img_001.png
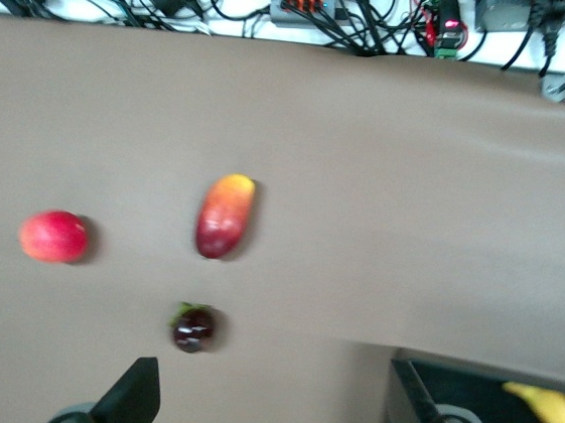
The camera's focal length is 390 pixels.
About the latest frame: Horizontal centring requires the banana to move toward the left.
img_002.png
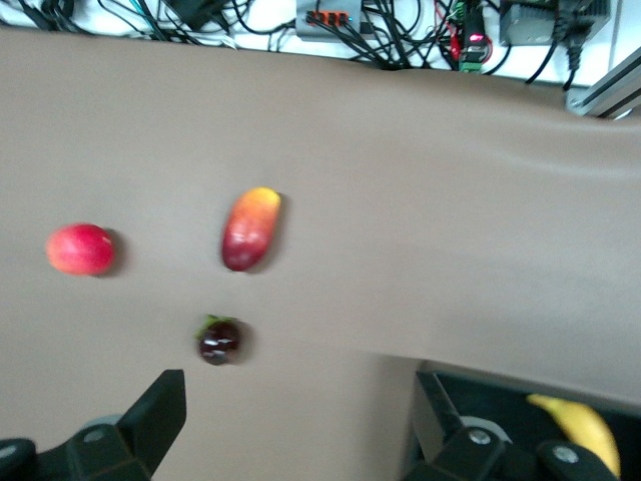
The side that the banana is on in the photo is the right.
